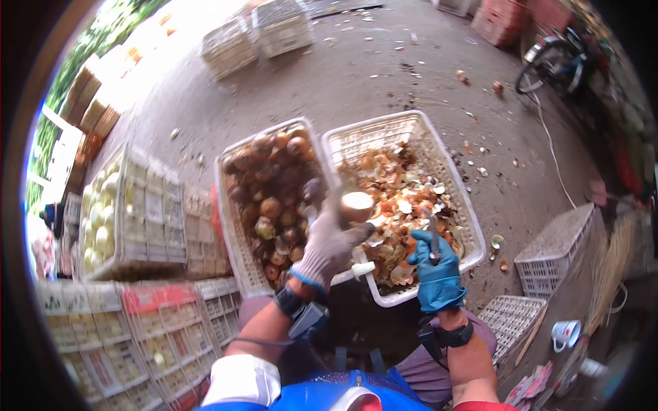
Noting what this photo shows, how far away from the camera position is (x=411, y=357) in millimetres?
411

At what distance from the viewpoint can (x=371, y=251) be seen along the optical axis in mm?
534

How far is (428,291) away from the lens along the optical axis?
0.959ft

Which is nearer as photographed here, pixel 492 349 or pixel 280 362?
pixel 492 349

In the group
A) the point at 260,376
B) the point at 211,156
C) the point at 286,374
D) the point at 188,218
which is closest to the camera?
the point at 260,376

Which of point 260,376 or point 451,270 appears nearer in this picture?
point 260,376

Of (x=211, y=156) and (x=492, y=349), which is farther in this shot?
(x=211, y=156)

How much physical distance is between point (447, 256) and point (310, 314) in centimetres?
22.4

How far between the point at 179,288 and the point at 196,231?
22.8cm

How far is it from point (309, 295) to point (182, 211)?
561 millimetres

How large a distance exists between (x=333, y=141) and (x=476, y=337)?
0.64 m

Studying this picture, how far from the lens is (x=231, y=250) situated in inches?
21.07

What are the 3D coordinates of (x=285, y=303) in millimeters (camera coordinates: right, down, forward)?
(-91, 134, 281)

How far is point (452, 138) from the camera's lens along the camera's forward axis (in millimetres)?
910

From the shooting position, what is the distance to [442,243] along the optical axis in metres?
0.31

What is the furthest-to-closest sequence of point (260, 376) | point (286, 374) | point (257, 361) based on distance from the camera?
point (286, 374) > point (257, 361) > point (260, 376)

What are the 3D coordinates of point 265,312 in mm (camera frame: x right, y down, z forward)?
(-127, 156, 283)

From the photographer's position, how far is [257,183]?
2.182 ft

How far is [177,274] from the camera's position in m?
0.47

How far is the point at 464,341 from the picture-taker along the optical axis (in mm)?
254

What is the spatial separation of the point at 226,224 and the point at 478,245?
74.3cm

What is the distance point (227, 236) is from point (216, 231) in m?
0.27

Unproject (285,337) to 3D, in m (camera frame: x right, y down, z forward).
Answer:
(-0.094, 0.189, 0.268)
